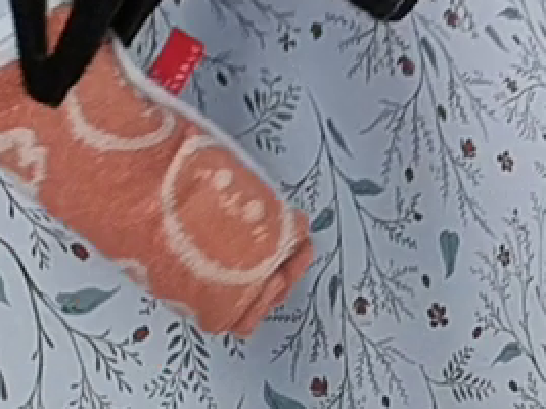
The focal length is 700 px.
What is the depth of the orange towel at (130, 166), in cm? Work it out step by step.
True size ≈ 5.4 cm
Opposite edges: (76, 231), (182, 104)
Size in the image = sqrt((182 - 76)^2 + (231 - 104)^2) = 165 px
Distance = focal length * true size / size in the image = 700 * 5.4 / 165 = 22.9 cm
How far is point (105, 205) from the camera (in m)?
0.209
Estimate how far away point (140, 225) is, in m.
0.210
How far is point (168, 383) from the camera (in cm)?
32.0
